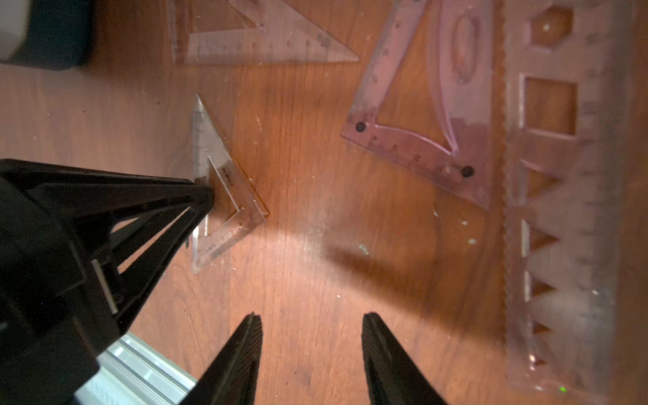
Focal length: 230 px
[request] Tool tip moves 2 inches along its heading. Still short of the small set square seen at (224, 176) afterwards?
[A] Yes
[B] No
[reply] A
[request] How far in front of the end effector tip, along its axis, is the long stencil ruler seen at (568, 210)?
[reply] 0.4 inches
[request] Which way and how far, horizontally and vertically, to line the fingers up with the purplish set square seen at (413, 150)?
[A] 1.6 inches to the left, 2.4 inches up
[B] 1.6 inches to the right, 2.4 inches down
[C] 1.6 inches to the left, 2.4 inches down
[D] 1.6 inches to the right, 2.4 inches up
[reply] D
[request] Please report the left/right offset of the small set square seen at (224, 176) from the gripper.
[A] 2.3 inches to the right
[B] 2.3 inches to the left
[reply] B
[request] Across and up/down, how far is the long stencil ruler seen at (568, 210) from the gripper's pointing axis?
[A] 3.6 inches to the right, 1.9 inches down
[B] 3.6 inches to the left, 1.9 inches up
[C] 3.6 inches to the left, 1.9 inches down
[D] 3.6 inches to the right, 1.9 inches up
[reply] D
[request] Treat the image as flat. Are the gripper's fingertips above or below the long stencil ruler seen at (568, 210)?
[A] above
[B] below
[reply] B
